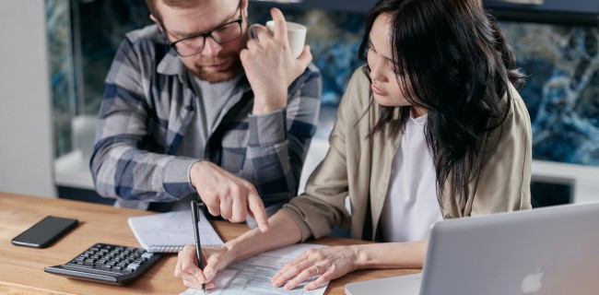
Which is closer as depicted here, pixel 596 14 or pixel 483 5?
pixel 483 5

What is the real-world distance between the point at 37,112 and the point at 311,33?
1221 mm

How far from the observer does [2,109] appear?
304 centimetres

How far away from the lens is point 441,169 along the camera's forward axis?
1.54 meters

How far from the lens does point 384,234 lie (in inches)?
68.3

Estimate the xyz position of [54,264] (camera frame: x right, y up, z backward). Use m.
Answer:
(-0.49, -0.23, -1.43)

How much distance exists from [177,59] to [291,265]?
0.74 m

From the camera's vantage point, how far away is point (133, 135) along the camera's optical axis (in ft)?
6.10

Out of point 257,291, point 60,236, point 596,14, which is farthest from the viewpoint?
point 596,14

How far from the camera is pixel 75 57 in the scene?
11.1 ft

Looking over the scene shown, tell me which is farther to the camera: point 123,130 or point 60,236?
point 123,130

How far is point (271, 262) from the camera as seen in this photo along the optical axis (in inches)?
57.6

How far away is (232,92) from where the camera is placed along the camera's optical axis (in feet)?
6.18

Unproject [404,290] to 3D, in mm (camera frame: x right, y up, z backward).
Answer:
(198, -271, -1351)

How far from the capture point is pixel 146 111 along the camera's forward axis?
1921mm

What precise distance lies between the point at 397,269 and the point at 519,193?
0.30 metres

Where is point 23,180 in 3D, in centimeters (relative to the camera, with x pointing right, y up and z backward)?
(-122, -14, -315)

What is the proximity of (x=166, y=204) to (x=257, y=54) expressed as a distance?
1.61ft

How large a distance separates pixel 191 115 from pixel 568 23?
164cm

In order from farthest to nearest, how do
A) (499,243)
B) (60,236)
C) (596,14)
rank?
(596,14), (60,236), (499,243)

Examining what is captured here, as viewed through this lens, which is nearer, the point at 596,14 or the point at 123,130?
the point at 123,130

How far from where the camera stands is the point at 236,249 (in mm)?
1449

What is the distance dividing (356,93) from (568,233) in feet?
2.25
